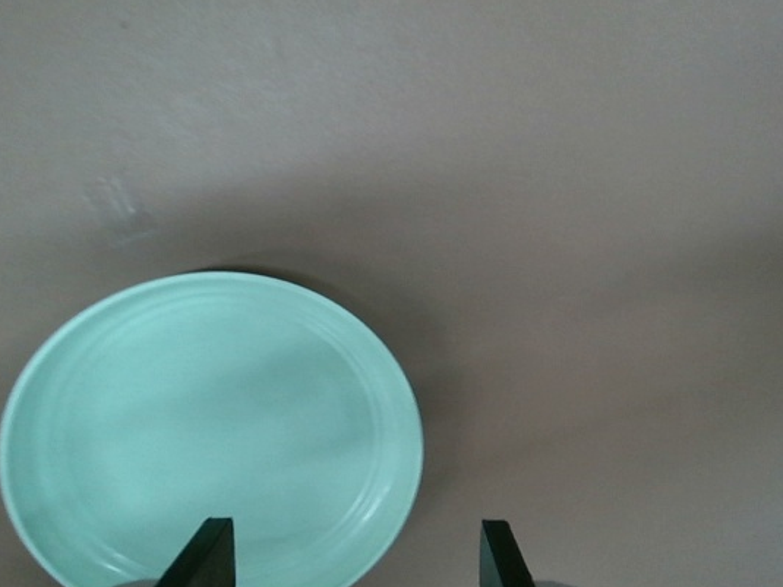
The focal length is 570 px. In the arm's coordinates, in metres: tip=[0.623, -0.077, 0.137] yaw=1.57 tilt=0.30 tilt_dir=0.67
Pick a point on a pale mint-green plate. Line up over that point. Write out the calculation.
Pale mint-green plate: at (201, 395)
Going straight down, the gripper lands at: (320, 366)
Error right in the picture ≈ -0.061 m
Error up in the picture ≈ -0.011 m
Picture right, in the arm's axes = (cos(yaw), sin(yaw)) = (cos(1.57), sin(1.57)) = (0.001, 1.000)
Picture up, in the arm's axes = (-sin(yaw), cos(yaw)) = (-1.000, 0.001)
Move = error right × picture right + error up × picture up = -0.061 × (0.001, 1.000) + (-0.011) × (-1.000, 0.001) = (0.011, -0.061) m
Goal = tip + move = (0.623, -0.077) + (0.011, -0.061) = (0.634, -0.138) m
Length of the move = √(0.011² + (-0.061)²) = 0.062 m
Lined up already (within 0.02 m)? 0.062 ≥ 0.02, so no
